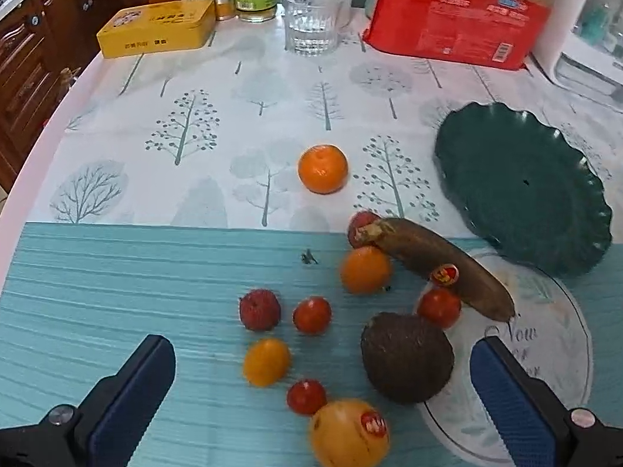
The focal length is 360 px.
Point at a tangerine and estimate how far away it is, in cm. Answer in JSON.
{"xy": [322, 168], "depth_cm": 31.9}
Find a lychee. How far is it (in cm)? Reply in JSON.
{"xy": [258, 309], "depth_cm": 25.6}
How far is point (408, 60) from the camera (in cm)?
48.5
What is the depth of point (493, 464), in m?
0.223
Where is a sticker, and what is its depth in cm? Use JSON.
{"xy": [374, 424], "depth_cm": 19.9}
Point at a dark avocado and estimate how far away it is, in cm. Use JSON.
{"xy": [407, 357], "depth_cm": 22.2}
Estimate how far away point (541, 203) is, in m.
0.351
